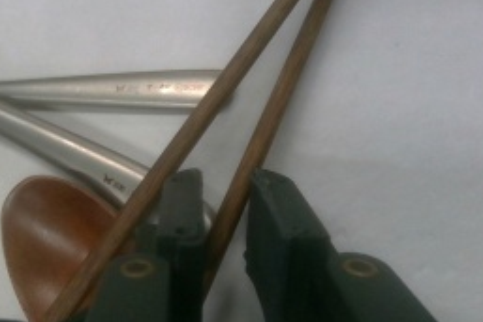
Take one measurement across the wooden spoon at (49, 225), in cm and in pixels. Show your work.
Real size ≈ 3.4 cm
Endpoints: (11, 278), (78, 187)
Size in the image = √((78 - 11)² + (278 - 187)²) = 113 px
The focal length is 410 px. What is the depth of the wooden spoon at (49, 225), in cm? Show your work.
Depth = focal length × real size / size in the image = 410 × 3.4 / 113 = 12.3 cm
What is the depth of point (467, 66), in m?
0.107
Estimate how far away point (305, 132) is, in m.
0.117
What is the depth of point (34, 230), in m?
0.118
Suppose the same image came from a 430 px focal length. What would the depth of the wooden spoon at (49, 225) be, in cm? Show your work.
Depth = focal length × real size / size in the image = 430 × 3.4 / 113 = 12.9 cm
